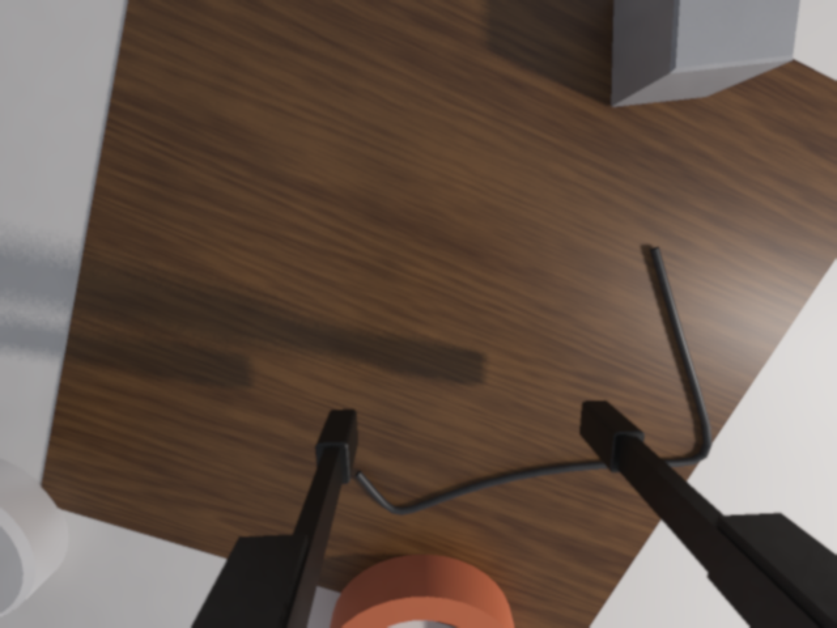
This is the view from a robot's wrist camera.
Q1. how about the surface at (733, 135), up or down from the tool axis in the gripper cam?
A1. up

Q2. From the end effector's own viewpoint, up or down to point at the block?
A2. up

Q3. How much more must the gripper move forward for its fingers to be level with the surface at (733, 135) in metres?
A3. roughly 0.028 m

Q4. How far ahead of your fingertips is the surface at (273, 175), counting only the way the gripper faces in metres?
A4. roughly 0.033 m

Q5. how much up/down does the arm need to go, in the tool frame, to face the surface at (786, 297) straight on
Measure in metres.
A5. up: 0.045 m

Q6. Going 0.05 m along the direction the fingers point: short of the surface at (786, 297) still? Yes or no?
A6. no

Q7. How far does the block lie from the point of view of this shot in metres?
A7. roughly 0.114 m

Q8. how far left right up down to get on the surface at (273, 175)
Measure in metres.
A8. left: 0.081 m, up: 0.098 m

